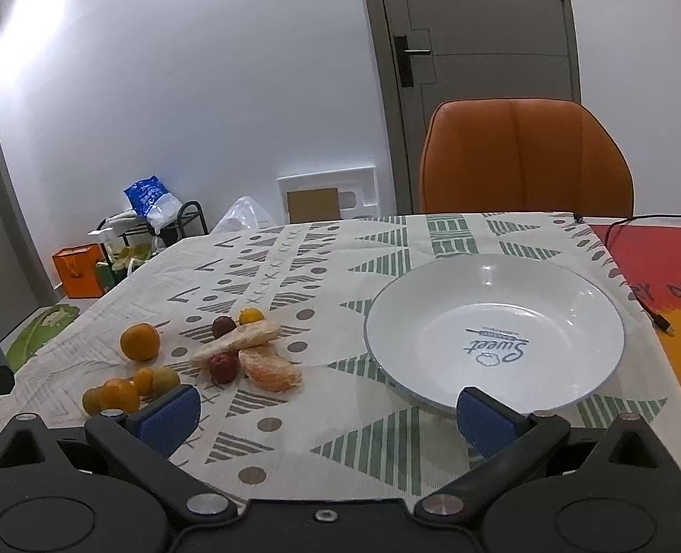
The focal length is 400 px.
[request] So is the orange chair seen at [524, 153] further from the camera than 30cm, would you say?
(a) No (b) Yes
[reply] (b)
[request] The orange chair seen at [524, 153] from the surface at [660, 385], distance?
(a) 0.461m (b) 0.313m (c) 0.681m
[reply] (c)
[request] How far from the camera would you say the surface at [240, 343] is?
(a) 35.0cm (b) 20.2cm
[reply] (a)
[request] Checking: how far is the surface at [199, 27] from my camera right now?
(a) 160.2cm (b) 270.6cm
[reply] (a)
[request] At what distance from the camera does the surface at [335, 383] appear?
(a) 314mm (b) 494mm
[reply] (a)
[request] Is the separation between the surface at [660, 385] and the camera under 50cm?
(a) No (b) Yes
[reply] (b)
